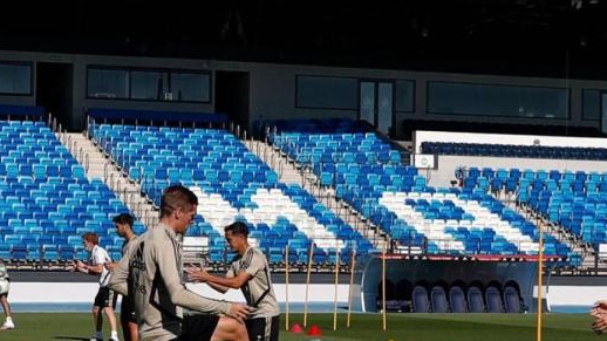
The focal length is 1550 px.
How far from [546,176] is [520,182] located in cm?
155

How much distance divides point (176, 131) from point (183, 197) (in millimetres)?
49001

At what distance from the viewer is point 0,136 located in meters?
55.8

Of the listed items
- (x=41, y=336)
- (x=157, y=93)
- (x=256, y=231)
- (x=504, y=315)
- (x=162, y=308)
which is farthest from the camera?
(x=157, y=93)

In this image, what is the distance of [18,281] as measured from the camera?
4439 cm

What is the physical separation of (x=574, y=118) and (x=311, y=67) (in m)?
12.4

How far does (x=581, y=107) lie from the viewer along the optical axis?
68157 mm

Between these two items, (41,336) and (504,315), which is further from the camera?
(504,315)

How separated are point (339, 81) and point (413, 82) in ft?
10.7

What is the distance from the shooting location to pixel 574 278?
165 ft

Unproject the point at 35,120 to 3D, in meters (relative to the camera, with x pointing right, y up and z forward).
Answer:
(-10.18, 1.92, 58.70)

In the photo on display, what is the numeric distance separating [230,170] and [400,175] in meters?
6.72

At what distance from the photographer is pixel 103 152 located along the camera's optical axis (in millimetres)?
57071

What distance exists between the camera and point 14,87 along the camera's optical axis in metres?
59.8

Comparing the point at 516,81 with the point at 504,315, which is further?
the point at 516,81

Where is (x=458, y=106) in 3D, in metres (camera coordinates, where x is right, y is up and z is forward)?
(6.56, 2.72, 66.14)

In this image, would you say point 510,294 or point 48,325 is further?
point 510,294

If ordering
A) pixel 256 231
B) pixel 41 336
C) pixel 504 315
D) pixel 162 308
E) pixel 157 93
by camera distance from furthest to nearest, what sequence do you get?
pixel 157 93
pixel 256 231
pixel 504 315
pixel 41 336
pixel 162 308

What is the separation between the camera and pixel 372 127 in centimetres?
6348

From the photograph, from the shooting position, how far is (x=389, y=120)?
65034 millimetres

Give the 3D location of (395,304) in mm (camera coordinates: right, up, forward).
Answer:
(2546, -3701, 43047)

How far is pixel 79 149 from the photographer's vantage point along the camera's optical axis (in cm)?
5681

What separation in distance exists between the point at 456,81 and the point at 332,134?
7.19 metres
